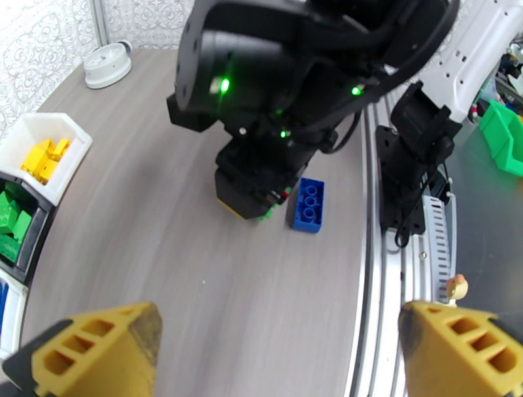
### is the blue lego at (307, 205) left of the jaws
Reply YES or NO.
NO

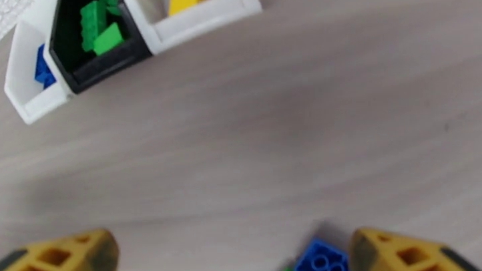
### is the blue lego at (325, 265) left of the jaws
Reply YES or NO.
NO

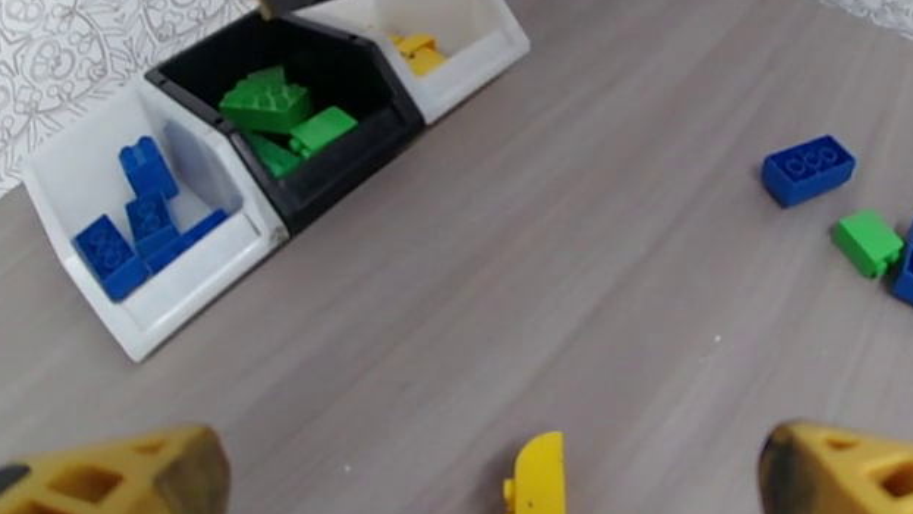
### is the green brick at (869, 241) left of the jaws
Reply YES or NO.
NO

